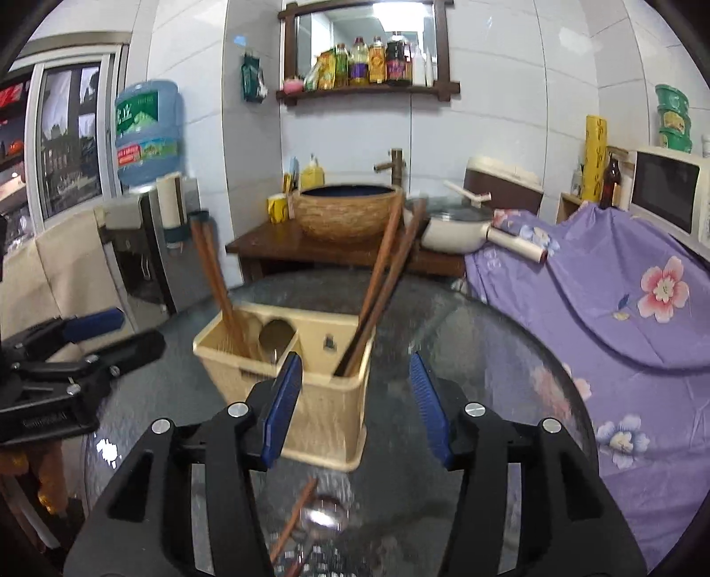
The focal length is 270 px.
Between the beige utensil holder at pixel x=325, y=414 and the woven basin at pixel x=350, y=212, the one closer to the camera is the beige utensil holder.
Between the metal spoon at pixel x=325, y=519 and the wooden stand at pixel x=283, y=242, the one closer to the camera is the metal spoon.
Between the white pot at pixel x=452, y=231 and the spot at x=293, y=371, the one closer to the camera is the spot at x=293, y=371.
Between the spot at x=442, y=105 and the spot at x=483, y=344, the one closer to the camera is the spot at x=483, y=344.
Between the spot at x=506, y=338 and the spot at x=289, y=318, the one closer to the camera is the spot at x=289, y=318.
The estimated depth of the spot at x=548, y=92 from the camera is 704 mm.
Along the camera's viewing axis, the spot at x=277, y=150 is 1110 mm out.
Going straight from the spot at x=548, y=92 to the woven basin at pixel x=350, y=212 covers 1027 mm.
